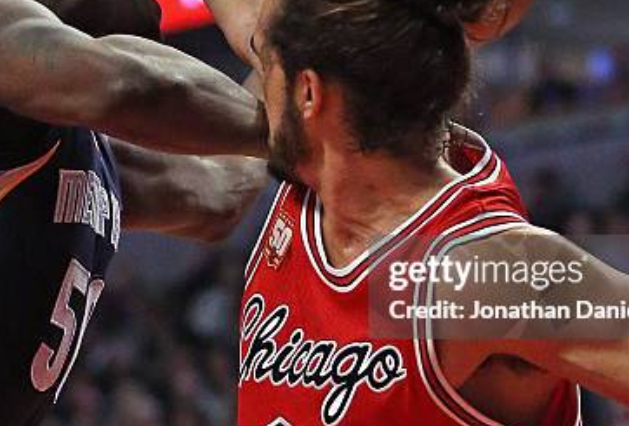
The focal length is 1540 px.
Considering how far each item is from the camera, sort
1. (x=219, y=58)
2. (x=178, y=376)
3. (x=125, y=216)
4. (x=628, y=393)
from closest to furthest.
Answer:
(x=628, y=393) < (x=125, y=216) < (x=178, y=376) < (x=219, y=58)

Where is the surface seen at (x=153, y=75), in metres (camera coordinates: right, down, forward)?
(-0.29, -0.25, 2.78)

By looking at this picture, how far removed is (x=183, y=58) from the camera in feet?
9.50

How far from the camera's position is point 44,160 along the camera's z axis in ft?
9.88

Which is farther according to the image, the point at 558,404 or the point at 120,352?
the point at 120,352

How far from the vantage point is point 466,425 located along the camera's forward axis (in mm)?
2370

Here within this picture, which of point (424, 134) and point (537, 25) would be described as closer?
point (424, 134)

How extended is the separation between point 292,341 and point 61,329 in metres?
0.67

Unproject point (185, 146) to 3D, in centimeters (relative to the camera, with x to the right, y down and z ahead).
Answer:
(-24, -12, 283)

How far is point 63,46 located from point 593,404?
5221 mm

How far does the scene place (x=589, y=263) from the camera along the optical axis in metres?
2.30

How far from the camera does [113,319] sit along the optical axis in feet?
35.9

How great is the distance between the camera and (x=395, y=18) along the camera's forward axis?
2364 mm

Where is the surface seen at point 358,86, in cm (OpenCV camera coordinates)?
(7, -20, 241)

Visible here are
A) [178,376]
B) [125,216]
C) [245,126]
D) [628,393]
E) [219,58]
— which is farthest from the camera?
[219,58]

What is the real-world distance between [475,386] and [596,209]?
23.1 feet

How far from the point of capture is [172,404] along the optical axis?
939cm

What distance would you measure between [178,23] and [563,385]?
31.6 feet

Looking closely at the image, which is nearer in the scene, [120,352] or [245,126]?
[245,126]

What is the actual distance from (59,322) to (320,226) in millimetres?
678

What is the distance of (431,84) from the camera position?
2.41m

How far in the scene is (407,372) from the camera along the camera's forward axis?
7.80 feet

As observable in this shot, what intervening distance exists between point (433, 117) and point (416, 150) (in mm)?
70
